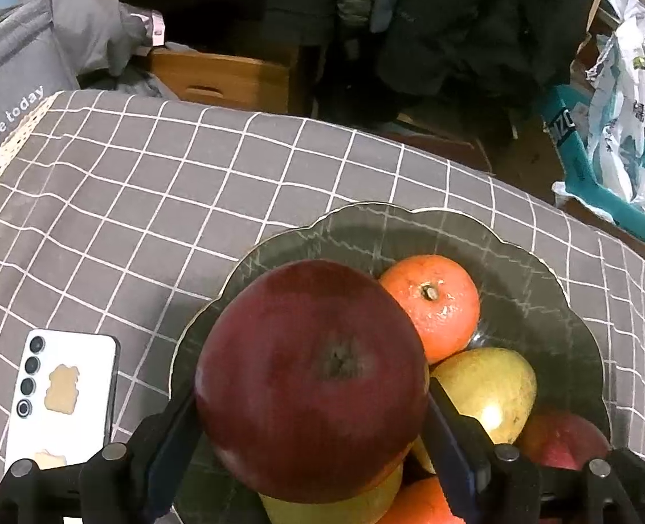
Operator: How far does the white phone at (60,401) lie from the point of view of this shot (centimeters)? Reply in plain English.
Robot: Looking through the camera, the white phone at (60,401) is about 15.3 centimeters away.
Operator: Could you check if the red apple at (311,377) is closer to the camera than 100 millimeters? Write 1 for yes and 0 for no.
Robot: 1
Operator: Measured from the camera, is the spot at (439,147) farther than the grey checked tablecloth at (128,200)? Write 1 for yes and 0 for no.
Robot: 1
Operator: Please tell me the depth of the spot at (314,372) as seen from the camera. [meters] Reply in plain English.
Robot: In this image, the depth of the spot at (314,372) is roughly 0.074 meters.
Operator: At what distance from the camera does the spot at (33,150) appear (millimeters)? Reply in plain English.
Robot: From the viewpoint of this photo, the spot at (33,150) is 235 millimeters away.
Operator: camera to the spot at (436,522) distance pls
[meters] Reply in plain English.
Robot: The spot at (436,522) sits 0.109 meters from the camera.
